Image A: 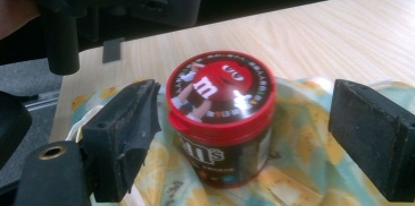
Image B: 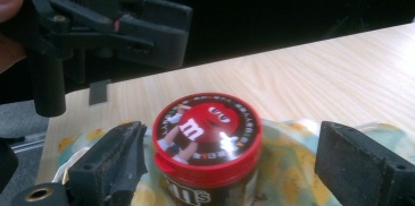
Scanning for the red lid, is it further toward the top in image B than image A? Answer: no
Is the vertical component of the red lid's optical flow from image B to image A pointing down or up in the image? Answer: up
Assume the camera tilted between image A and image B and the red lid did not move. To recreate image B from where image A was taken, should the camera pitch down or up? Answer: up
